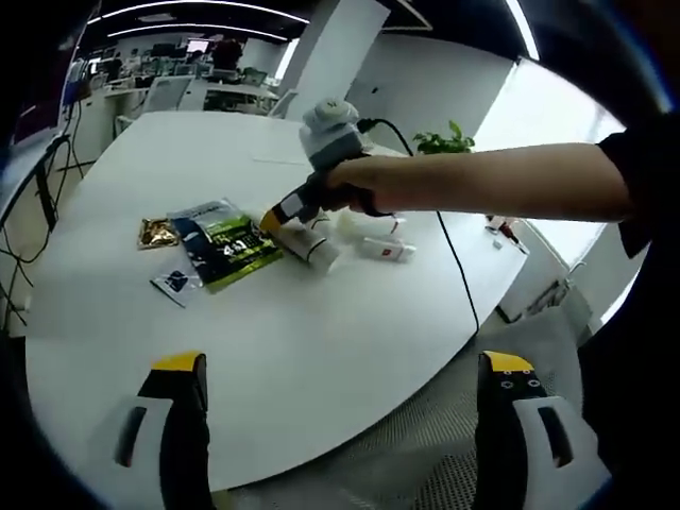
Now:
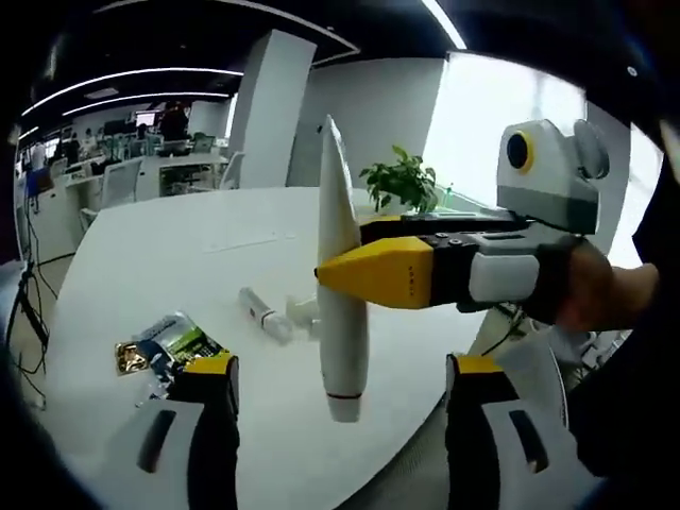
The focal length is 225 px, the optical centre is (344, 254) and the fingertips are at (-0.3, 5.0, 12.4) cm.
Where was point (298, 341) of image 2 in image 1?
[343, 256]
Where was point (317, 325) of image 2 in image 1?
[368, 244]
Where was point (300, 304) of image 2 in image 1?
[355, 220]
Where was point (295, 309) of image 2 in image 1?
[348, 224]
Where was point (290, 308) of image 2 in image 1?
[343, 222]
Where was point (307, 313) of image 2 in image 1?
[358, 232]
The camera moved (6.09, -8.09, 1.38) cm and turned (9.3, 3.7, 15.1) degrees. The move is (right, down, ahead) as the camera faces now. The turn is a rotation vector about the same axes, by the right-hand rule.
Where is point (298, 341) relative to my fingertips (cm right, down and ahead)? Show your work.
Same point in image 1: (343, 256)
Lens distortion: too large to triangulate
Estimated depth ≈ 34.2 cm
Right of the camera ≈ -7.5 cm
Down from the camera ≈ 14.2 cm
Offset = (right, down, depth) - fingertips = (-7.5, 14.2, 34.2) - (-0.3, 5.0, 12.4) = (-7.2, 9.2, 21.8) cm
Would the fingertips close on that exact spot? no
